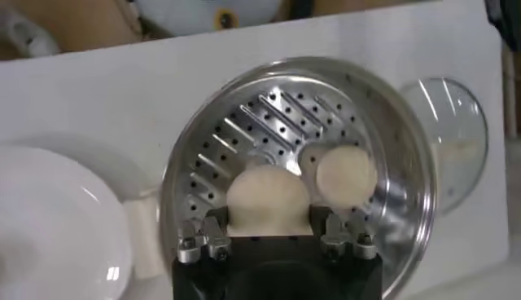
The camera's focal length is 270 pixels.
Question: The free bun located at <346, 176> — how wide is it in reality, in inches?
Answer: roughly 2.8in

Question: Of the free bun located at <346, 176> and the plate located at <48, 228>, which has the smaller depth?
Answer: the free bun

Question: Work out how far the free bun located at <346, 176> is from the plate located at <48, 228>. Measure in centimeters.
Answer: roughly 44.8cm

